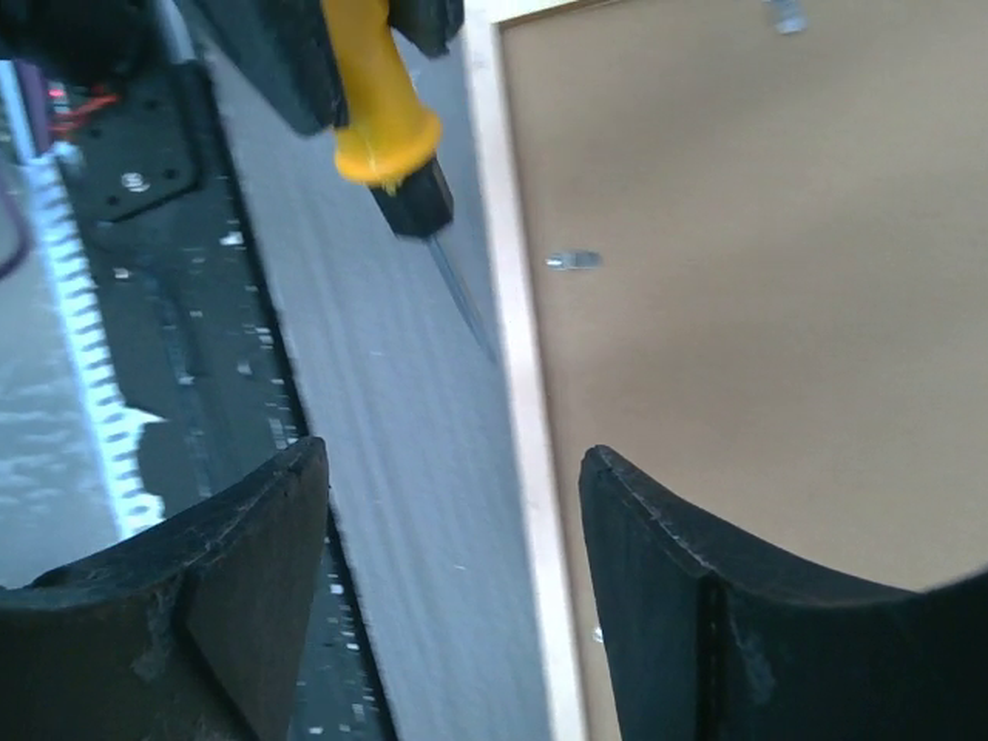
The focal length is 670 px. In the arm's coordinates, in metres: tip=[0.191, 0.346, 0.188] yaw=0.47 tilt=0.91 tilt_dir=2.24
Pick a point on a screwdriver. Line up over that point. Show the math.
Screwdriver: at (385, 158)
Spot straight below the gripper: (546, 422)
Gap right in the image ≈ 0.000 m
Gap up in the image ≈ 0.053 m
Image right, in the arm's axes = (cos(yaw), sin(yaw)) = (cos(0.47), sin(0.47)) = (0.892, 0.453)
Image up, in the arm's axes = (-sin(yaw), cos(yaw)) = (-0.453, 0.892)
Move = gap right × image right + gap up × image up = 0.000 × (0.892, 0.453) + 0.053 × (-0.453, 0.892) = (-0.024, 0.047) m
New position = tip + move = (0.191, 0.346) + (-0.024, 0.047) = (0.167, 0.393) m
Length of the move = √((-0.024)² + 0.047²) = 0.053 m
Lined up before the move (within 0.02 m)? 0.053 ≥ 0.02, so no
